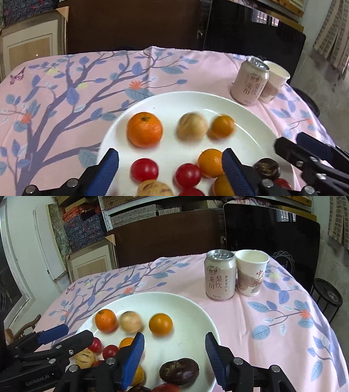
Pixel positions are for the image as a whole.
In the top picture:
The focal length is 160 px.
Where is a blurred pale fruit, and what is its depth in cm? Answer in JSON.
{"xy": [192, 129], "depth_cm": 20.5}
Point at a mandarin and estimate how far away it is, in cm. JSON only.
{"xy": [145, 129], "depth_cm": 18.8}
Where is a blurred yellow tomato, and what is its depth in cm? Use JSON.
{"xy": [221, 127], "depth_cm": 21.6}
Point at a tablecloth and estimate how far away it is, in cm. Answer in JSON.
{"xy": [55, 99], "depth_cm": 24.5}
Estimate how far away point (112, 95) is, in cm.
27.7
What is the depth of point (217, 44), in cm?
93.3
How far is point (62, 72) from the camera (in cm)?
30.7
